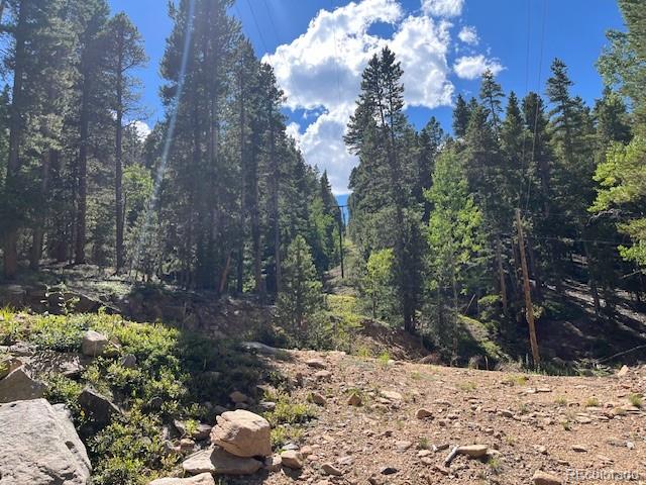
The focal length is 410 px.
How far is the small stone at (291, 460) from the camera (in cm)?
546.9
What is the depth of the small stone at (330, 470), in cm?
539.5
